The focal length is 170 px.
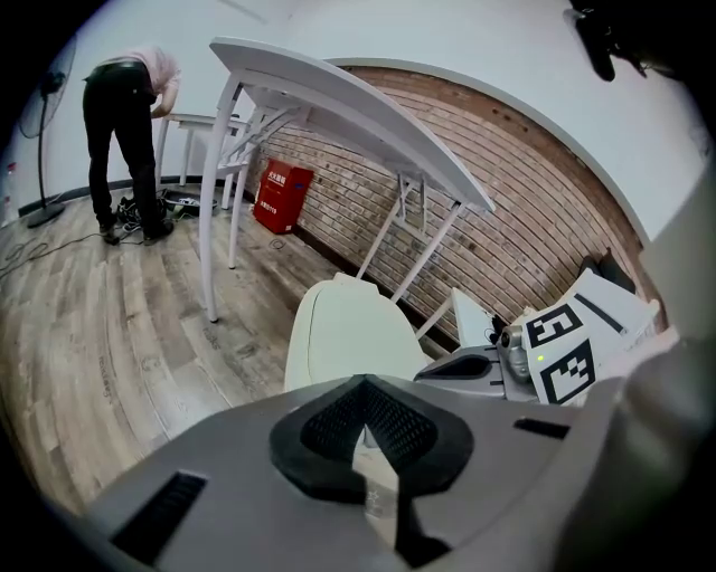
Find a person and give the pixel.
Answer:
(128, 96)

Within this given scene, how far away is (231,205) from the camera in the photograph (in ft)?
4.26

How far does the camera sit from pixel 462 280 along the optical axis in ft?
2.89

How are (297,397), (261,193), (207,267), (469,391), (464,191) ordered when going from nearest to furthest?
(297,397) → (469,391) → (207,267) → (464,191) → (261,193)

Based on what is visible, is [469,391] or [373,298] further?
[373,298]

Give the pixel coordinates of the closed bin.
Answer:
[344,341]

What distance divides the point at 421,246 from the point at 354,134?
0.70 meters

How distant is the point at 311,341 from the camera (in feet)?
0.71

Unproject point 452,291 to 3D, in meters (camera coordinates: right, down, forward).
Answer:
(0.359, 0.017, 0.603)

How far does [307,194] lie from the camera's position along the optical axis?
1203 mm

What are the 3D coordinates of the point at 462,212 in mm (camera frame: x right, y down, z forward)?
(554, -398, 781)

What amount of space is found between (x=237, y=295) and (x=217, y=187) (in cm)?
199.6

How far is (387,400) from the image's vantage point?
0.257 ft

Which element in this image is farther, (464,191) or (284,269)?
(284,269)

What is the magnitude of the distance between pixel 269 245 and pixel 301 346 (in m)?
1.09

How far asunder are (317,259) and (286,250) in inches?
8.80

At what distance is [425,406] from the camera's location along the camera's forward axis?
0.06 metres

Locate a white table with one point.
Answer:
(346, 105)

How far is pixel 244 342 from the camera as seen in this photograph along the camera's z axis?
0.51 m

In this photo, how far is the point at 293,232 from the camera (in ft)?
4.46
